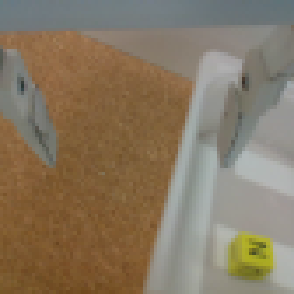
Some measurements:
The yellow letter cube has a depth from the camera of 36.6 centimetres.
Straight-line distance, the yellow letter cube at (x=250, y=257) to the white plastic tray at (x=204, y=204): 8.3 centimetres.
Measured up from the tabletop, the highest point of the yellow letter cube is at 3.9 centimetres.
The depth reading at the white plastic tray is 42.9 centimetres.
